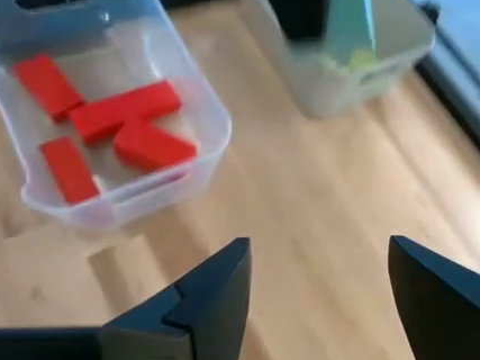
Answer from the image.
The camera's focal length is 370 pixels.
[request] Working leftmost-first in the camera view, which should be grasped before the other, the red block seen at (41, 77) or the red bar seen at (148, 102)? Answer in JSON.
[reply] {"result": "the red block"}
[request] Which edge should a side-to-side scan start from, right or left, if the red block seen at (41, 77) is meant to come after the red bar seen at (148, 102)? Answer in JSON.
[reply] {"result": "right"}
